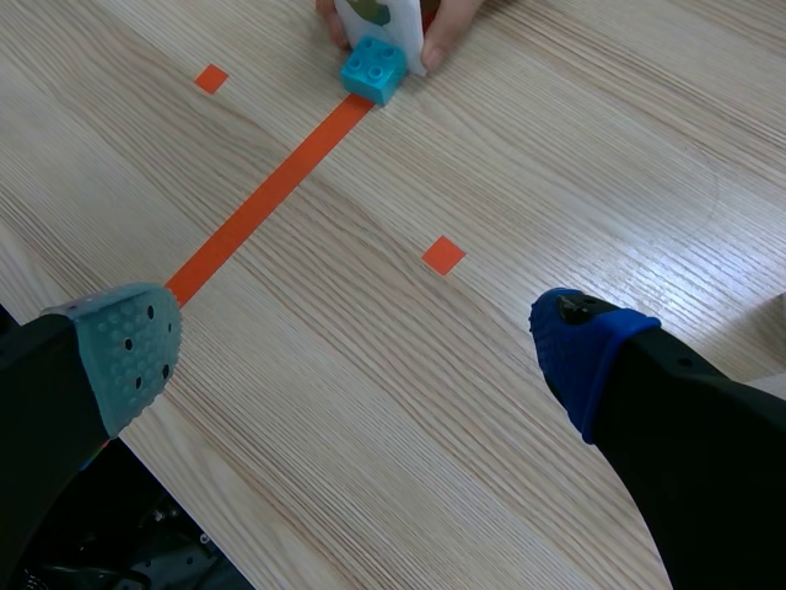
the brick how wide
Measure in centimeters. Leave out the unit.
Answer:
3.8
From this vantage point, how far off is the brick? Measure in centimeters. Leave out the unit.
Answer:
31.3
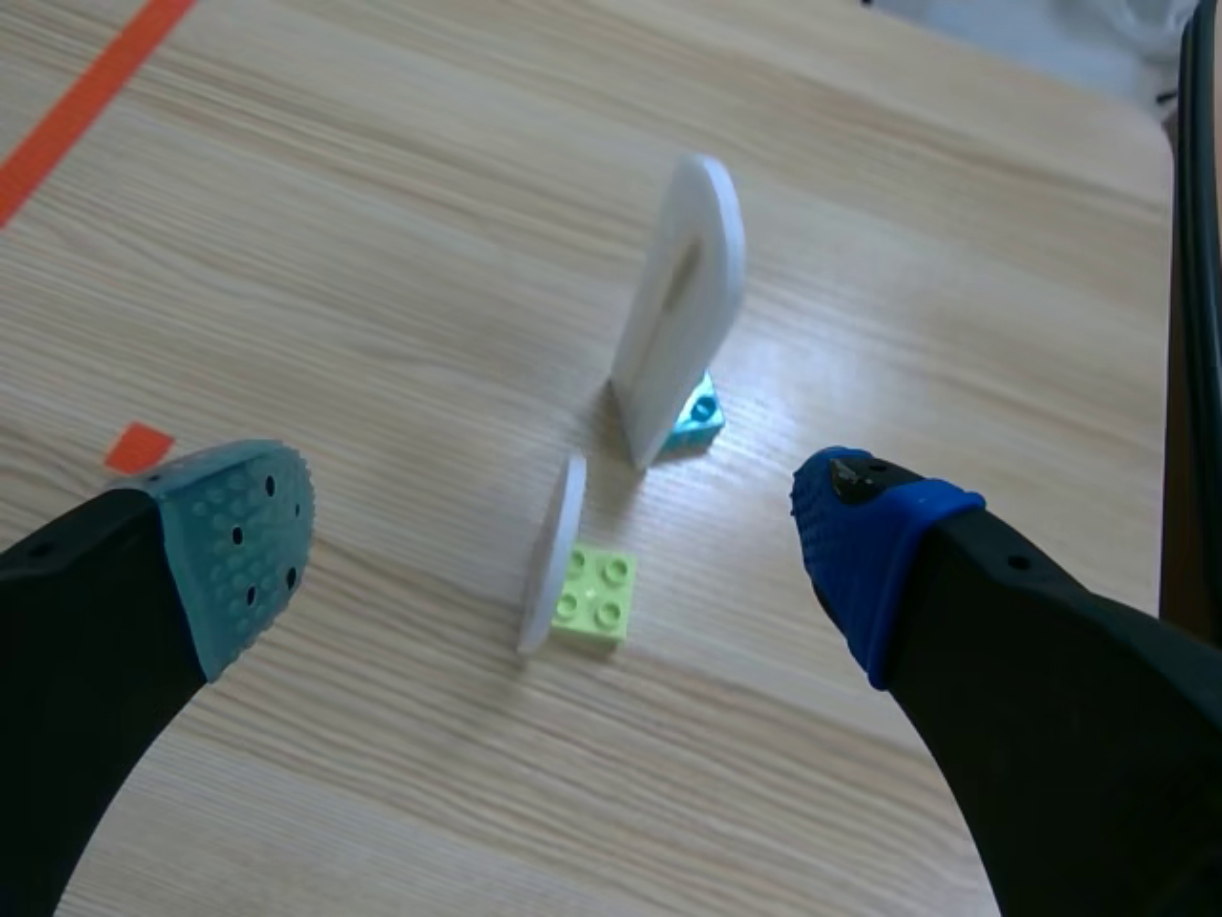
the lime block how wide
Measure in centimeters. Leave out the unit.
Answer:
2.9
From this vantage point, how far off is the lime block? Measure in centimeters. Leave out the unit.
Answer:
29.6
